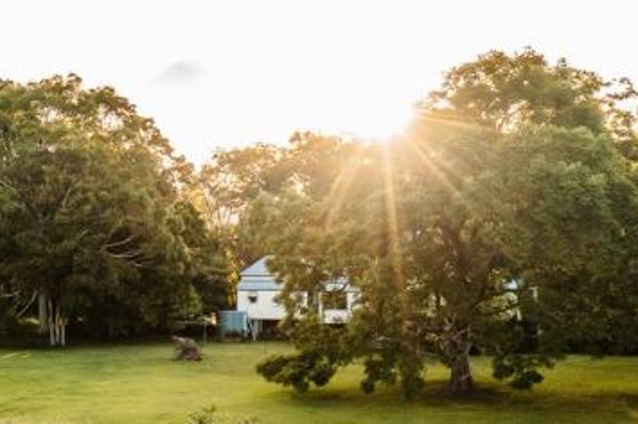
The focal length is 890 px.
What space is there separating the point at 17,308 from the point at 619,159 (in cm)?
4103

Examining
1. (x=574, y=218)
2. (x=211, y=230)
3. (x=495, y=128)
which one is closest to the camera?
(x=574, y=218)

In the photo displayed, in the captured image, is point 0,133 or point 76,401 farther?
point 0,133

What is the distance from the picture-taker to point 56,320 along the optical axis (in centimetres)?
5970

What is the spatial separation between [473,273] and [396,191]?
17.1ft

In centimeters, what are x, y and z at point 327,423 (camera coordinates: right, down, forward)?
(26, 745, 3174)

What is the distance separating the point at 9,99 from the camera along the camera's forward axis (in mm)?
57947

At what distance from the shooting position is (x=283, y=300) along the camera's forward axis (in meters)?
37.9

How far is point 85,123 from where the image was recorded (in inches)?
2404

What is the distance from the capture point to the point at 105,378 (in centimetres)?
4243

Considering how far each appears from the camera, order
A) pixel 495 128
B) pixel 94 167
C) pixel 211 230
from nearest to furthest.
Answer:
pixel 495 128 < pixel 94 167 < pixel 211 230

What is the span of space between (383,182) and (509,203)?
16.1 ft

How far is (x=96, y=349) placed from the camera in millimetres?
56922

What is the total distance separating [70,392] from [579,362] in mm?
28910

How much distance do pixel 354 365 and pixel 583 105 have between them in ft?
59.4

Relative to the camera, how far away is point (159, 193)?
61919 mm

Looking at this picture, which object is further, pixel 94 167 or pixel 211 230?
pixel 211 230

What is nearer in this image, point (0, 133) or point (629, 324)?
point (629, 324)

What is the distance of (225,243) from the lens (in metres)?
77.5

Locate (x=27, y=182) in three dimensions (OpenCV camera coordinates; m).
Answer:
(-19.02, -2.05, 56.51)

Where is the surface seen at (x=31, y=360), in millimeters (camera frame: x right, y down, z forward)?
(-16773, 8681, 49974)

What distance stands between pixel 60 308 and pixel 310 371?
27.7 meters

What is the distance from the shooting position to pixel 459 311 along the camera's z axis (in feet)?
121
